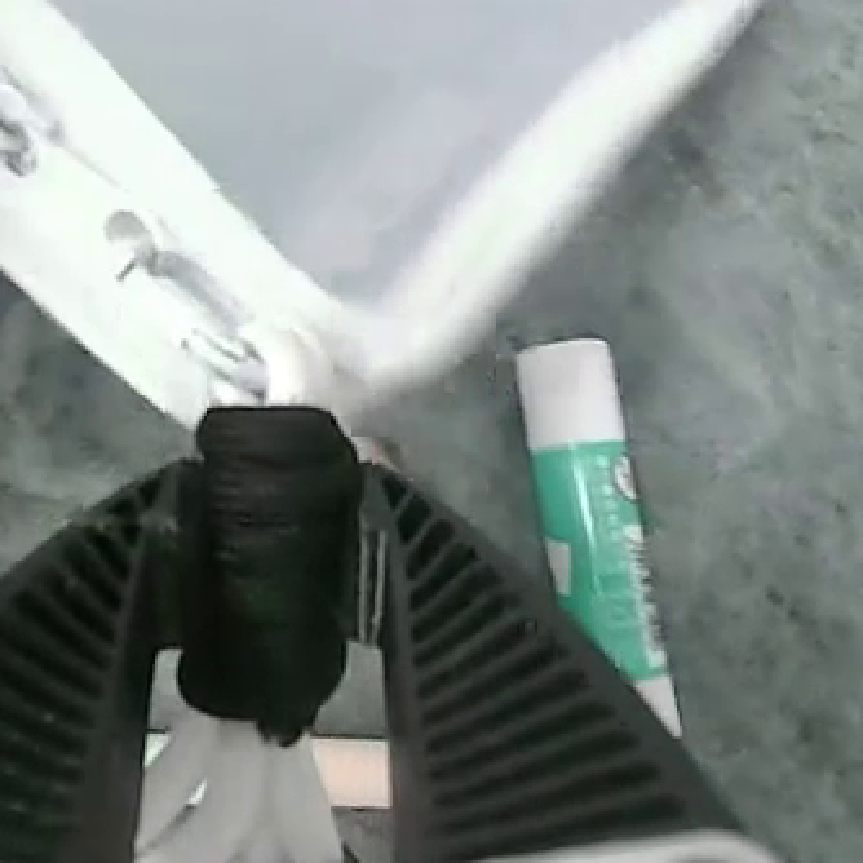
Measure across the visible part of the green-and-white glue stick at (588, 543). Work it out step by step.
Physical span ≈ 2.0 cm
Edge pixels: (547, 551), (644, 533)
Span in the image = sqrt((644 - 547)^2 + (551 - 533)^2) = 99 px
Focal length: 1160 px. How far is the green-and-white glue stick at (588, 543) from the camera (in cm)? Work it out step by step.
Depth = focal length * physical span / span in the image = 1160 * 2.0 / 99 = 23.4 cm
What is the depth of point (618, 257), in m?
0.27
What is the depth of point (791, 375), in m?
0.27
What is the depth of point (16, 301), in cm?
24.5
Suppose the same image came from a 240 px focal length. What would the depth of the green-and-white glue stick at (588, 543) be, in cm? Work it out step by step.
Depth = focal length * physical span / span in the image = 240 * 2.0 / 99 = 4.8 cm
